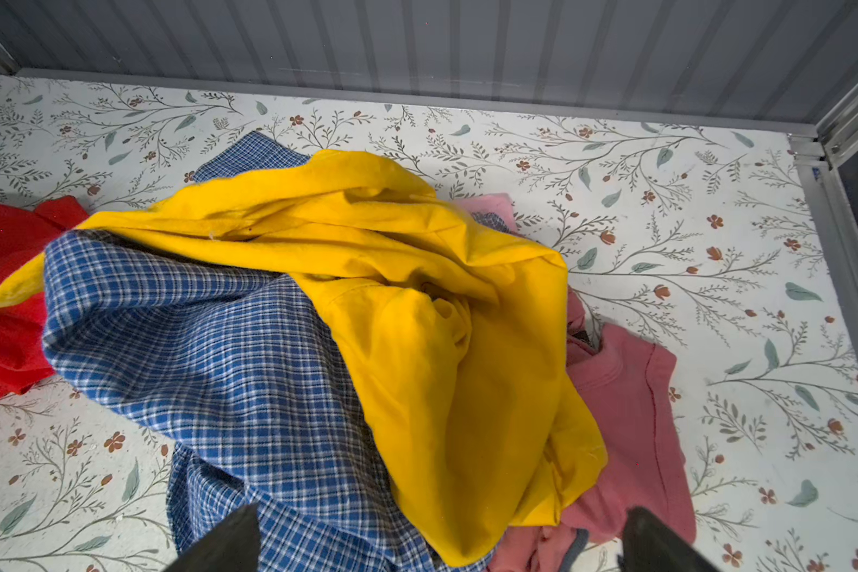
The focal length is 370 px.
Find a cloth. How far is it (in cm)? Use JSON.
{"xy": [13, 365], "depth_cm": 33.5}
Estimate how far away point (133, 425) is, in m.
0.332
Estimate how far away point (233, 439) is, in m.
0.147
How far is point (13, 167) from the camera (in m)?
0.466
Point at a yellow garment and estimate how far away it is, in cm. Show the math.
Position in the image: (524, 440)
Edge pixels: (244, 173), (589, 487)
Apparent span = √((589 - 244)² + (487 - 173)²) = 466 px
True span ≈ 23.9 cm
Distance = focal length · true span / apparent span = 370 · 23.9 / 466 = 19.0 cm
